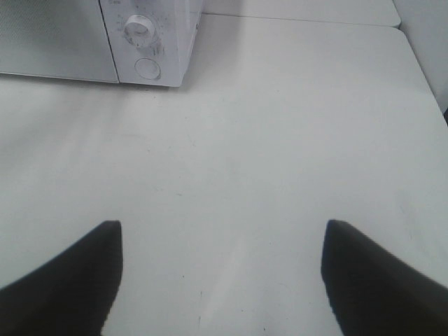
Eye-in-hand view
* **the white microwave at (85, 38) to the round button at (145, 68) dist:** 8.6 centimetres
* **the white table at (294, 140) to the dial at (138, 29) dist:** 24.7 centimetres
* **the round button at (145, 68) est. width:** 3.6 centimetres
* **estimated depth of the round button at (145, 68):** 49.8 centimetres
